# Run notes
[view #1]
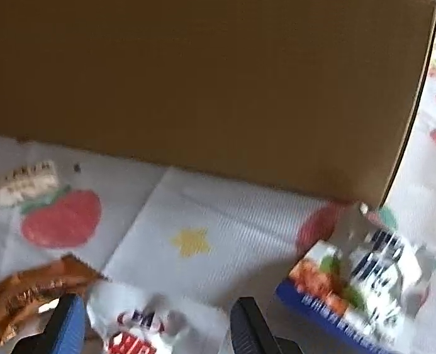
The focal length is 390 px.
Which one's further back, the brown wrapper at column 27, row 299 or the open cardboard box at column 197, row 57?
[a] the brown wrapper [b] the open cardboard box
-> [b] the open cardboard box
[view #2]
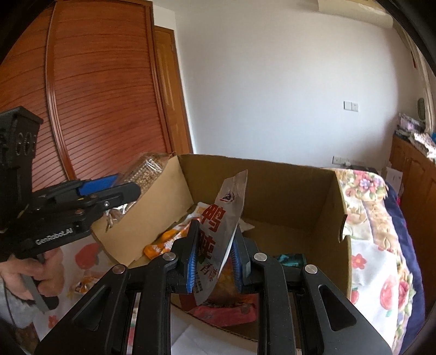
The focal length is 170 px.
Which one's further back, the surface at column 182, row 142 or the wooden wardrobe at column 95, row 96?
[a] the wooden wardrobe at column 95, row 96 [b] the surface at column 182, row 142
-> [b] the surface at column 182, row 142
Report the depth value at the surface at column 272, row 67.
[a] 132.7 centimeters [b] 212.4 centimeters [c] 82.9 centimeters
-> [a] 132.7 centimeters
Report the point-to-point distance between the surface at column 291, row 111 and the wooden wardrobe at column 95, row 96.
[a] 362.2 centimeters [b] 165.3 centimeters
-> [b] 165.3 centimeters
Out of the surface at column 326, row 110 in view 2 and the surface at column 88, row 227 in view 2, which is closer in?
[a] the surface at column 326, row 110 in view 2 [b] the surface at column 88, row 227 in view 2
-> [b] the surface at column 88, row 227 in view 2
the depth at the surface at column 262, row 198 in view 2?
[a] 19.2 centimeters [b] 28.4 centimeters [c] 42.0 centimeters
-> [b] 28.4 centimeters
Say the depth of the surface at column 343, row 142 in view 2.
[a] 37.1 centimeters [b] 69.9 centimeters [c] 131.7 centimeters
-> [c] 131.7 centimeters
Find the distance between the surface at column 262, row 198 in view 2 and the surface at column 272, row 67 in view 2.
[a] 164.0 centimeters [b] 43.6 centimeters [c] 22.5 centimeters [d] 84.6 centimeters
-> [a] 164.0 centimeters
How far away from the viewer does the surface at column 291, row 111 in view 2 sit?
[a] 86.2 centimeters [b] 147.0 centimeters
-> [b] 147.0 centimeters
